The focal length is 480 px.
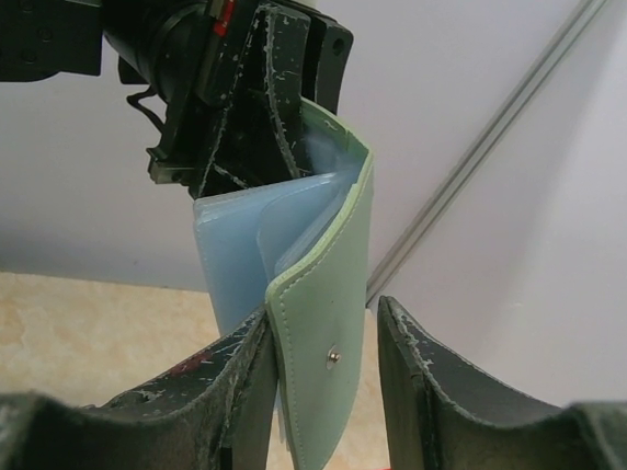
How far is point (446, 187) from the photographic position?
0.95 metres

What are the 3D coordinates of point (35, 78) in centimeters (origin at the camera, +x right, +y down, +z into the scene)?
(-14.1, -8.0, 24.9)

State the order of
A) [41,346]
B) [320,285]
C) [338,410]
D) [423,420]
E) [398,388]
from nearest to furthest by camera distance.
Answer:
1. [423,420]
2. [398,388]
3. [320,285]
4. [338,410]
5. [41,346]

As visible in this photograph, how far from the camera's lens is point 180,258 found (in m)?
0.81

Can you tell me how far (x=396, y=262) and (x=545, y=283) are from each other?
0.33 metres

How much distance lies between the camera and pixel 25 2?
0.22 meters

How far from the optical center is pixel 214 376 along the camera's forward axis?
86 millimetres

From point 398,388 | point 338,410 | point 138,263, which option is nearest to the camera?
point 398,388

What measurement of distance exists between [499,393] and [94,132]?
0.65 m

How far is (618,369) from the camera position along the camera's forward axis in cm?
66.6

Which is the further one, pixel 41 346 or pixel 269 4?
pixel 41 346

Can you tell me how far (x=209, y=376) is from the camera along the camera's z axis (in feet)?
0.28

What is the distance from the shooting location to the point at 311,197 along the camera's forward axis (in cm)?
17.2

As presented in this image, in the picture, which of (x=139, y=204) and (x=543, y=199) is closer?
(x=139, y=204)

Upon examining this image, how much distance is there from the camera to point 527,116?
85.9 centimetres

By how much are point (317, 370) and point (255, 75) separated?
0.13 meters

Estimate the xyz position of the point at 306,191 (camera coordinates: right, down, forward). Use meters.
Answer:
(-0.002, -0.016, 0.171)

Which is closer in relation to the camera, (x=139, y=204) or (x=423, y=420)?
(x=423, y=420)

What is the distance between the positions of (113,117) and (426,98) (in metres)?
0.49

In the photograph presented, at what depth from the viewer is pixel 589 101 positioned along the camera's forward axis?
0.77 metres

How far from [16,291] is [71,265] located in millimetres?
122

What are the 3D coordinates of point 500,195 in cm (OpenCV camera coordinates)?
(35.2, -7.4, 87.2)

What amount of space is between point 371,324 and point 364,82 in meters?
0.51
